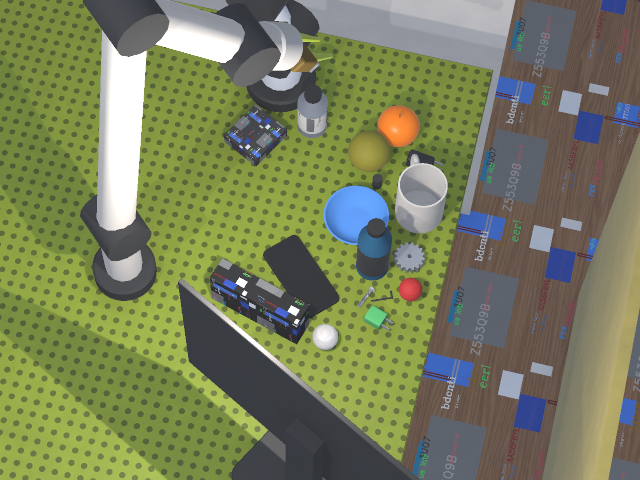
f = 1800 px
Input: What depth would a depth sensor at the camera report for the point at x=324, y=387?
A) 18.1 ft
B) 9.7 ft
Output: B
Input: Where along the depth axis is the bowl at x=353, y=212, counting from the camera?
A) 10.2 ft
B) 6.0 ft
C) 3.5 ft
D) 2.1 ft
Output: A
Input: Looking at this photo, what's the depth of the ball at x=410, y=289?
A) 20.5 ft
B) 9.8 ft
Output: B
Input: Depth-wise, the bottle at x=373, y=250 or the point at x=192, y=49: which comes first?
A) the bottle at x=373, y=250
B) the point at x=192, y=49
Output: B
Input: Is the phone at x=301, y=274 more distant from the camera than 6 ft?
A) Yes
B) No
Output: A
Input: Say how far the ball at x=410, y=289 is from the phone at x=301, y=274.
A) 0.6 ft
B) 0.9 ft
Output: A
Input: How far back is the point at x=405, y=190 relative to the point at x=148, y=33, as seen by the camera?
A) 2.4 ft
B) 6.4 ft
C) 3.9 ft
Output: A
